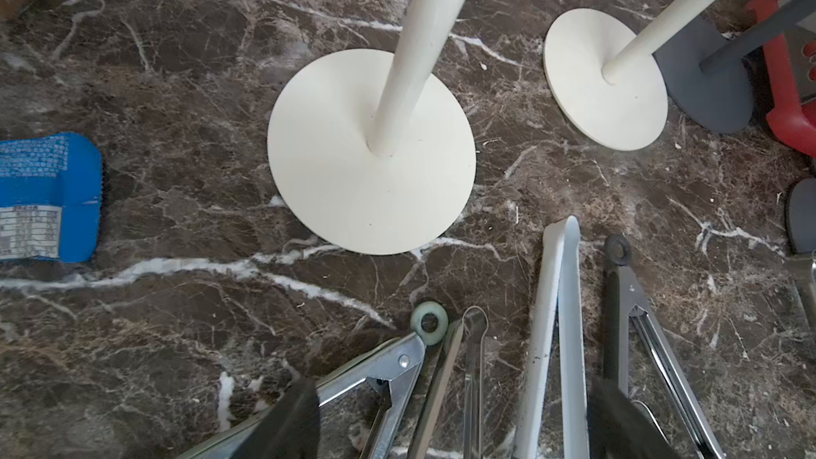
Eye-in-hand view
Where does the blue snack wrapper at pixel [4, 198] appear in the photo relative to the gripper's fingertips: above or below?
above
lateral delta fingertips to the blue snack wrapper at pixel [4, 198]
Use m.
left: 0.21 m
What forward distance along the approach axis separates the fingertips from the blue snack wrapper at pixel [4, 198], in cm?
9 cm
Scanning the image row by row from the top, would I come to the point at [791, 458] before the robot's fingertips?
no
